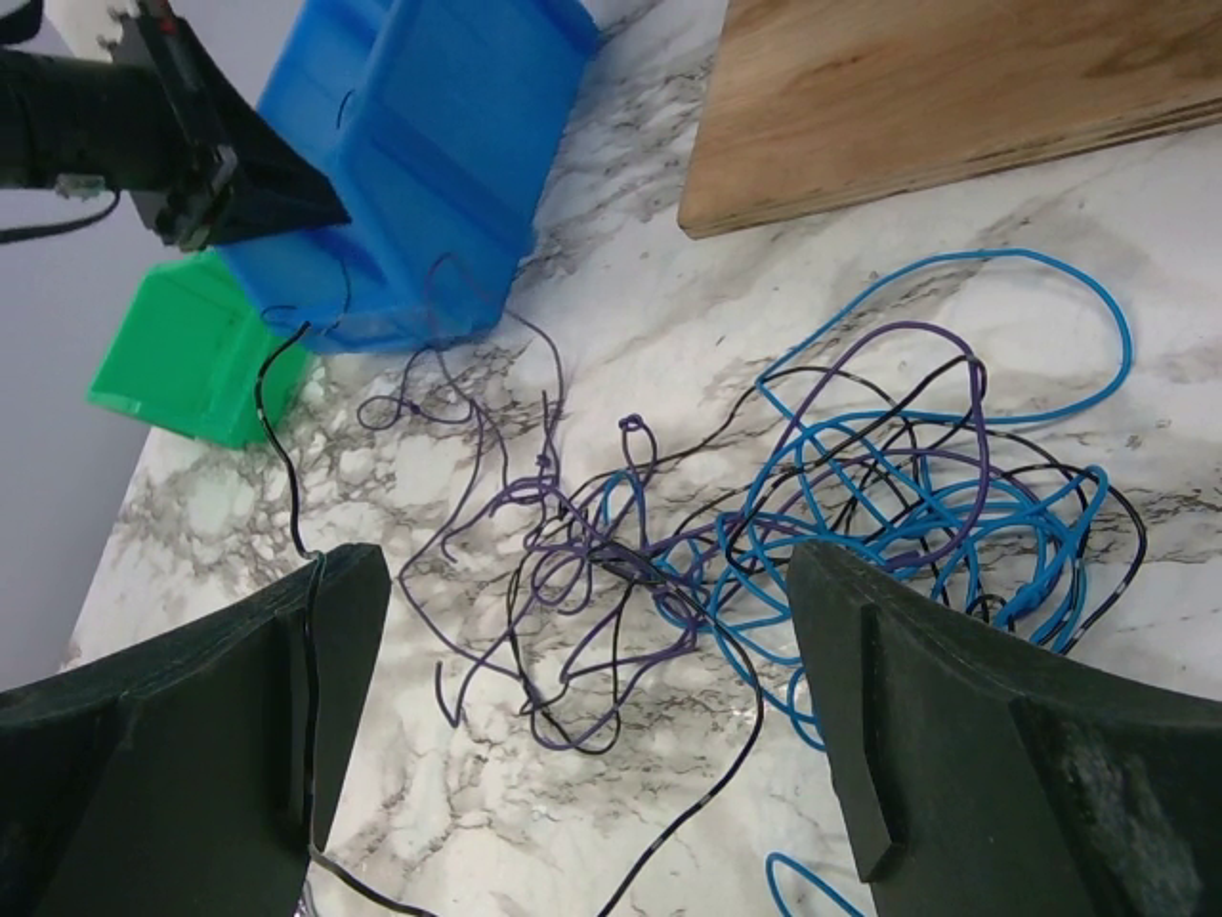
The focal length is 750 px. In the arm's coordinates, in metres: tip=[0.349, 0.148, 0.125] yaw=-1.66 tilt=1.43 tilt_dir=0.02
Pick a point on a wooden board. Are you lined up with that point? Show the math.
Wooden board: at (842, 104)
Going straight down, the gripper lands at: (820, 670)
Error right in the picture ≈ 0.051 m
Error up in the picture ≈ 0.200 m
Picture right, in the arm's axes = (cos(yaw), sin(yaw)) = (cos(-1.66), sin(-1.66)) = (-0.089, -0.996)
Picture up, in the arm's axes = (-sin(yaw), cos(yaw)) = (0.996, -0.089)
Move = error right * picture right + error up * picture up = 0.051 * (-0.089, -0.996) + 0.200 * (0.996, -0.089) = (0.195, -0.069) m
New position = tip + move = (0.349, 0.148) + (0.195, -0.069) = (0.544, 0.079) m
Length of the move = sqrt(0.195^2 + (-0.069)^2) = 0.207 m
Lined up (within 0.02 m)? 0.207 >= 0.02, so no
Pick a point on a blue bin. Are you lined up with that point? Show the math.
Blue bin: at (430, 106)
Going straight down, the gripper lands at: (820, 670)
Error right in the picture ≈ -0.118 m
Error up in the picture ≈ 0.275 m
Picture right, in the arm's axes = (cos(yaw), sin(yaw)) = (cos(-1.66), sin(-1.66)) = (-0.089, -0.996)
Picture up, in the arm's axes = (-sin(yaw), cos(yaw)) = (0.996, -0.089)
Move = error right * picture right + error up * picture up = -0.118 * (-0.089, -0.996) + 0.275 * (0.996, -0.089) = (0.284, 0.093) m
New position = tip + move = (0.349, 0.148) + (0.284, 0.093) = (0.633, 0.241) m
Length of the move = sqrt(0.284^2 + 0.093^2) = 0.299 m
Lined up (within 0.02 m)? 0.299 >= 0.02, so no
